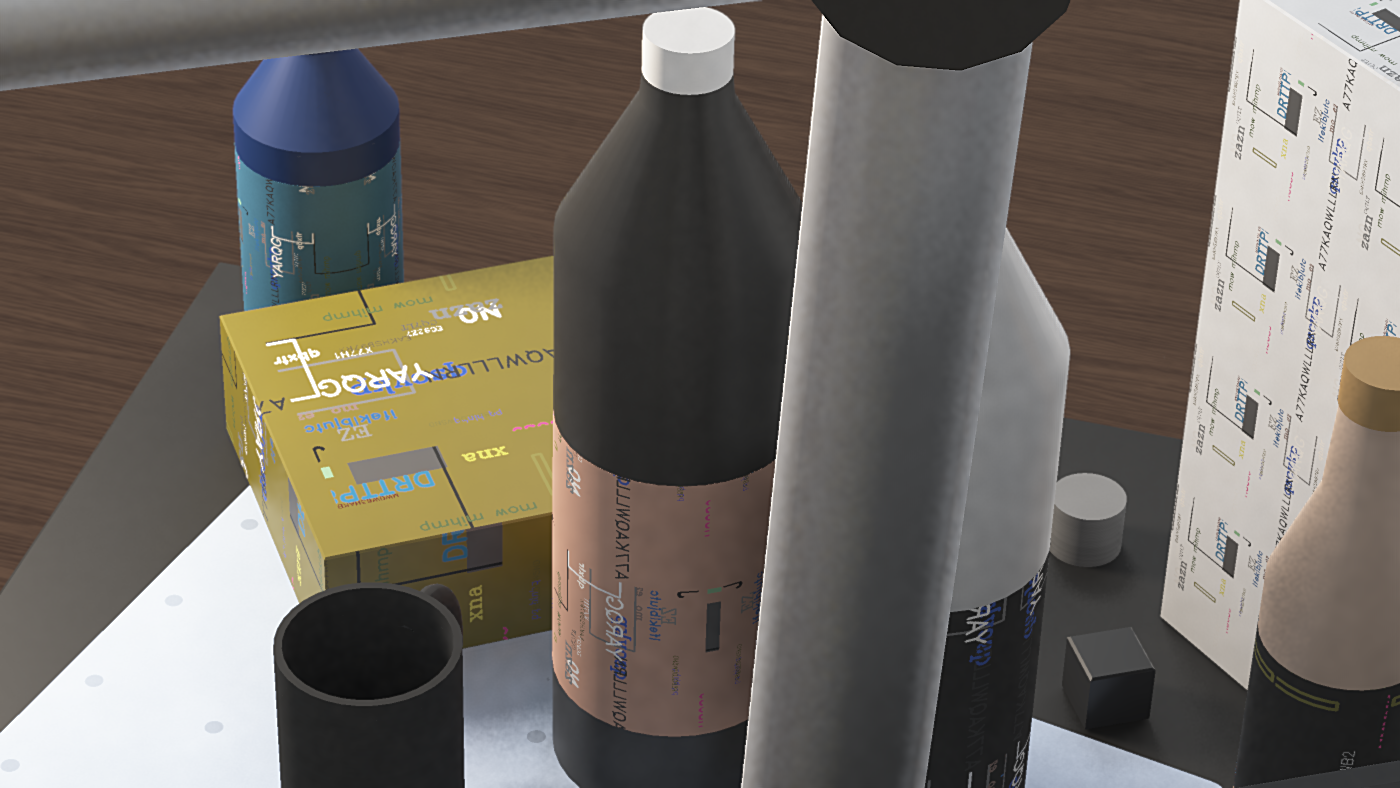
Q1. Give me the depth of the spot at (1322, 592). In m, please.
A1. Around 1.27 m

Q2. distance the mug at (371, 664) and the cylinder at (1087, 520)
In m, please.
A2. Around 0.31 m

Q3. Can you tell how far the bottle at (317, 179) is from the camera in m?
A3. Around 1.54 m

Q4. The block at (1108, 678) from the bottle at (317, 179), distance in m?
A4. Around 0.38 m

